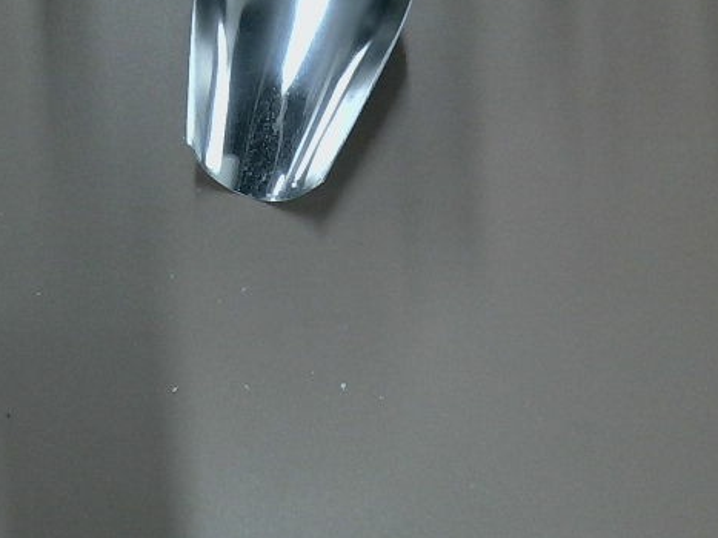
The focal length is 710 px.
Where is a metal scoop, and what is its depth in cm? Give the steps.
Location: (299, 73)
Endpoints: (188, 77), (375, 85)
Size in the image = sqrt((375 - 188)^2 + (85 - 77)^2) = 187 px
Physical size ≈ 8.5 cm
Depth = focal length * physical size / size in the image = 710 * 8.5 / 187 = 32.3 cm
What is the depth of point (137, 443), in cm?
35.3
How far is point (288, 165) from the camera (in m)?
0.335
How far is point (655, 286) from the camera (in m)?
0.352
